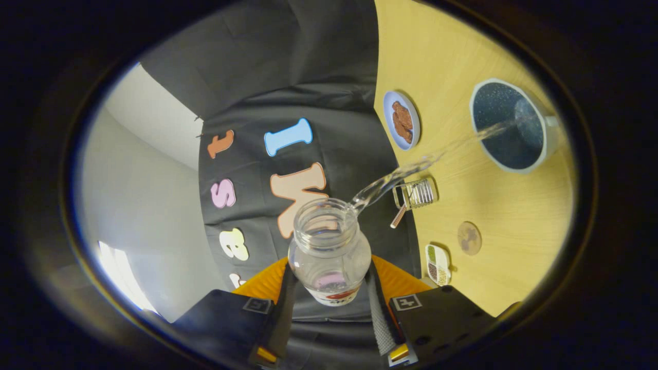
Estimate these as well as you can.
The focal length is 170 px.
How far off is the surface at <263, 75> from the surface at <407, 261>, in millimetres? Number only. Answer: 1402
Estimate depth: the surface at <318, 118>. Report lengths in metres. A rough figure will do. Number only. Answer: 0.87
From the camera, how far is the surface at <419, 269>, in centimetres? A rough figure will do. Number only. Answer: 66
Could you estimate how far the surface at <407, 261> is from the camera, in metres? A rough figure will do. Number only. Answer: 0.69
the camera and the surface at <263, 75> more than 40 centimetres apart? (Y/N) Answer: Y
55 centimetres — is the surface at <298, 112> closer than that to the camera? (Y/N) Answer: N
